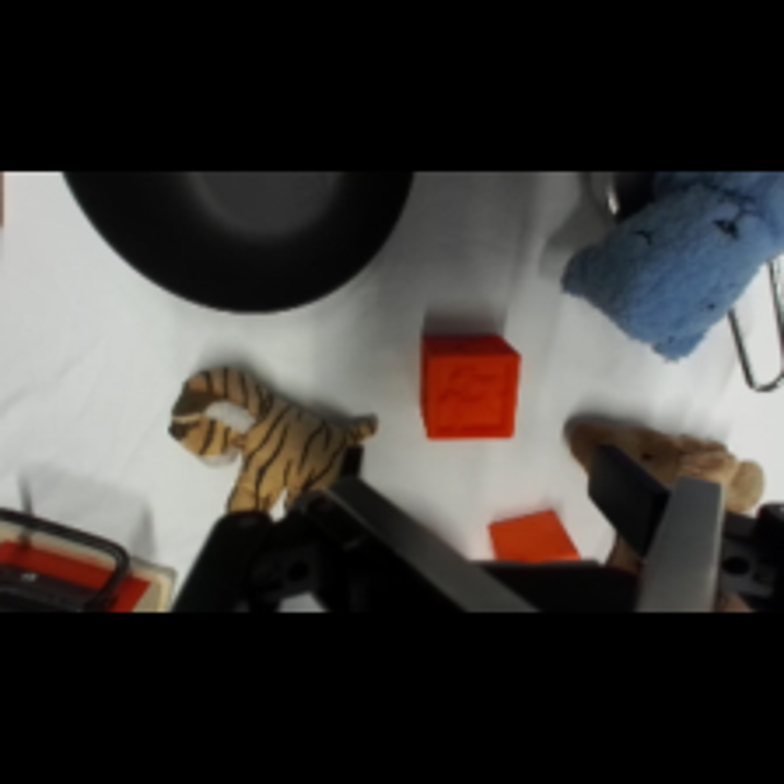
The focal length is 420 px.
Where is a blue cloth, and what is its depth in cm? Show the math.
Location: (677, 267)
Opposite edges: (648, 208), (741, 292)
Span in the image = √((741 − 648)² + (292 − 208)²) = 125 px
Actual span ≈ 6.0 cm
Depth = focal length × actual span / span in the image = 420 × 6.0 / 125 = 20.2 cm
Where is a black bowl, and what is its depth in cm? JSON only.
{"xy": [225, 239], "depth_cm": 26.8}
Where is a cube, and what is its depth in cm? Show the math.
Location: (470, 386)
Opposite edges: (425, 388), (516, 388)
Span in the image = 516 − 425 = 91 px
Actual span ≈ 5.8 cm
Depth = focal length × actual span / span in the image = 420 × 5.8 / 91 = 26.8 cm
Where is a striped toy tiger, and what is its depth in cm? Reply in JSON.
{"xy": [218, 418], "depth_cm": 26.2}
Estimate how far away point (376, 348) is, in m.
0.304
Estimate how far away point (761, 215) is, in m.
0.192
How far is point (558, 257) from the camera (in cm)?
28.5
